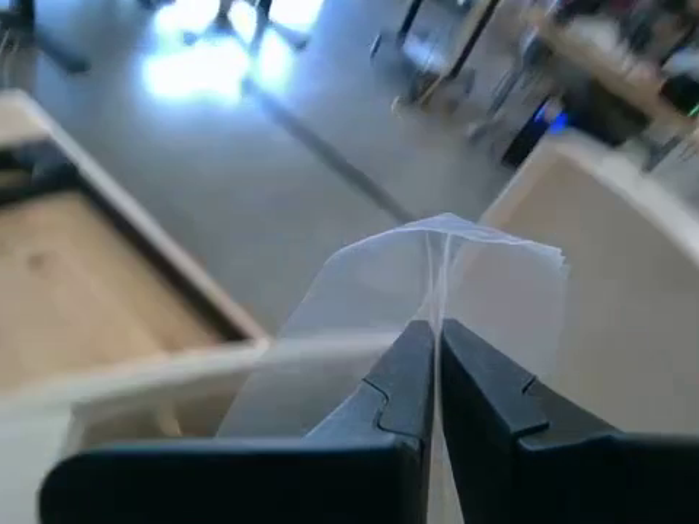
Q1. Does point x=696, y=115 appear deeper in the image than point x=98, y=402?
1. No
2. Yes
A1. 2. Yes

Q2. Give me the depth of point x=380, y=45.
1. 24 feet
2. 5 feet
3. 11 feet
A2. 3. 11 feet

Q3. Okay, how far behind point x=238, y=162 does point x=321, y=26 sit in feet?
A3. 4 feet.

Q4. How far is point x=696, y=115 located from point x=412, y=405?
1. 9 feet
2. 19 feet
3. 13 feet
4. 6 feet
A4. 1. 9 feet

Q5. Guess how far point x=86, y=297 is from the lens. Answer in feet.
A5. 2 feet.

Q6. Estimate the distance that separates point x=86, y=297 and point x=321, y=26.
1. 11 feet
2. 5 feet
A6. 1. 11 feet

